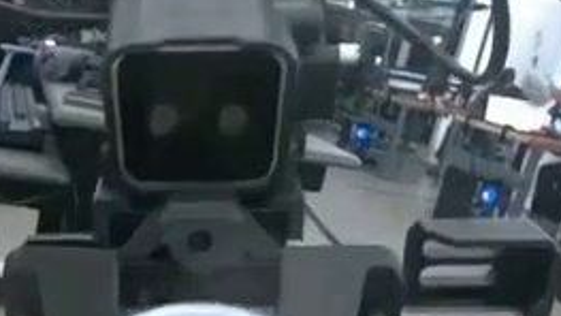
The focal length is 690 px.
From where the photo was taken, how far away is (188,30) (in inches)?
6.79

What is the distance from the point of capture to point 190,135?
7.29 inches

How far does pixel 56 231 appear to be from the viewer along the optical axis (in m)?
0.93

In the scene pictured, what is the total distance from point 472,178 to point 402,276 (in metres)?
4.80

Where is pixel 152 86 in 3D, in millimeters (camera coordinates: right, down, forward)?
(-33, -18, 174)

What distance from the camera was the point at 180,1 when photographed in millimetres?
184

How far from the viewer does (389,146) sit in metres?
5.52

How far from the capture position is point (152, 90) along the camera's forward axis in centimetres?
17.5

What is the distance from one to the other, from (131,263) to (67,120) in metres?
0.81

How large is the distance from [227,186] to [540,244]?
0.08 m

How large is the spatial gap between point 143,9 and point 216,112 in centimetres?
3.2

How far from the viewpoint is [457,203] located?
4.86 m

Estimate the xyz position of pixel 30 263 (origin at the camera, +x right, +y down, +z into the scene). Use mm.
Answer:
(-61, 25, 160)

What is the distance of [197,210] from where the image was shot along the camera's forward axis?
7.52 inches

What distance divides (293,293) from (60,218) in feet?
2.73

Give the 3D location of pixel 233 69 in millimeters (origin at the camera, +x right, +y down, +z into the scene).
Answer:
(-12, -22, 175)

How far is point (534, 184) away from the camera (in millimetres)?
4775
